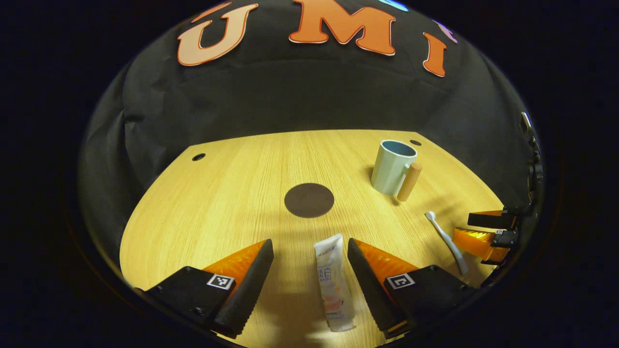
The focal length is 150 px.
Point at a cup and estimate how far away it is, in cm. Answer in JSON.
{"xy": [394, 167], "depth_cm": 23.2}
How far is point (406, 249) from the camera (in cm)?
17.1
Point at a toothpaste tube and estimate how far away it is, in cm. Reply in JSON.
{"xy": [330, 247], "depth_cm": 17.0}
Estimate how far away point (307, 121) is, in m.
0.517
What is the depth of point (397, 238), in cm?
19.0
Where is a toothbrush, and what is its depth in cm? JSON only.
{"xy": [431, 215], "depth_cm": 20.7}
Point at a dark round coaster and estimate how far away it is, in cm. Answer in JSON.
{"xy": [308, 199], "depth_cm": 26.0}
